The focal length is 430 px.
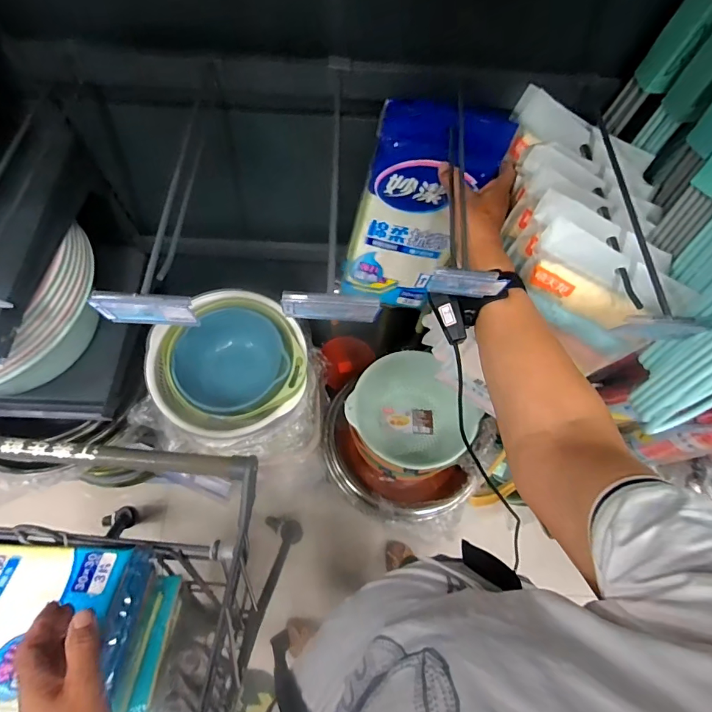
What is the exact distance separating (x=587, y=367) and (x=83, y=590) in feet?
2.181

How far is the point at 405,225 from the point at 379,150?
0.413 feet

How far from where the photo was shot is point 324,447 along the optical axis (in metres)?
0.996

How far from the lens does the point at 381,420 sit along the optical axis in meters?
1.022

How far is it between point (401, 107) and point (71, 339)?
67.2 centimetres

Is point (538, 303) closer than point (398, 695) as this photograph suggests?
No

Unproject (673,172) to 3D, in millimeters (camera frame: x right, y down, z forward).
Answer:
(353, -203, 478)

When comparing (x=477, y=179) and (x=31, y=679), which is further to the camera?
(x=477, y=179)

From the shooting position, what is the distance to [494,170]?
0.579 meters

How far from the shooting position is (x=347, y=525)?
1266 mm

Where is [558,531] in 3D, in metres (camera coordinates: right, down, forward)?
(0.162, 0.141, 0.346)

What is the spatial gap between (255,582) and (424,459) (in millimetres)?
851

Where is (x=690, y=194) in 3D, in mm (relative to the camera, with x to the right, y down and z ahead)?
(334, -161, 430)

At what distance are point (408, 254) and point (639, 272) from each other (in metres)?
0.346

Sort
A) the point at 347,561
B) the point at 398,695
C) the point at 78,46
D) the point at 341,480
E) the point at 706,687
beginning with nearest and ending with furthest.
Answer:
the point at 706,687 → the point at 398,695 → the point at 78,46 → the point at 341,480 → the point at 347,561

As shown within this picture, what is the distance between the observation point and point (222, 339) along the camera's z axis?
0.879 m

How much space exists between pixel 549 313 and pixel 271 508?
3.994ft

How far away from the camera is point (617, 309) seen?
47.6 centimetres

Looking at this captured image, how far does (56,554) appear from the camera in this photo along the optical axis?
0.534m

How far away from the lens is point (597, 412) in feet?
1.254

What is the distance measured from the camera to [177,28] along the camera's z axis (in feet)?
1.691

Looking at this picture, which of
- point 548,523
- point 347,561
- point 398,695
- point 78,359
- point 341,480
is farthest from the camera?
point 347,561

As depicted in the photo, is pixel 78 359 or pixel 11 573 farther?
pixel 78 359
